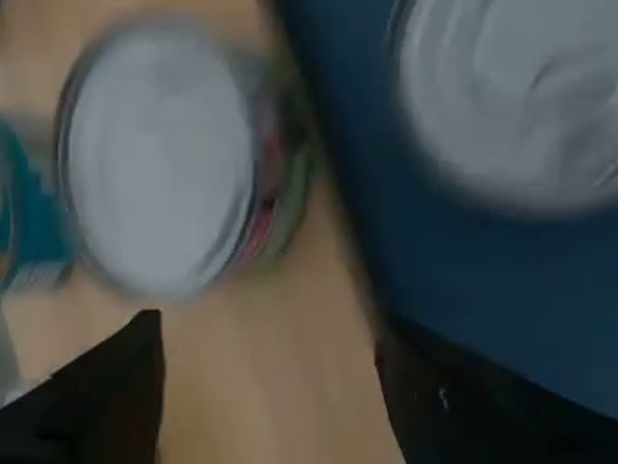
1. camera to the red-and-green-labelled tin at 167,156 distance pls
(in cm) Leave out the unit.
14.1
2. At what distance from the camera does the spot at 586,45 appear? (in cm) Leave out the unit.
13.1
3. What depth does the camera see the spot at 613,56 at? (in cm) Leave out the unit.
12.9
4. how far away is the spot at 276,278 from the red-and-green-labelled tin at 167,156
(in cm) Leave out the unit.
5.1
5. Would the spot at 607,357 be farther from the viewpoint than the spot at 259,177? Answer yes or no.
Yes
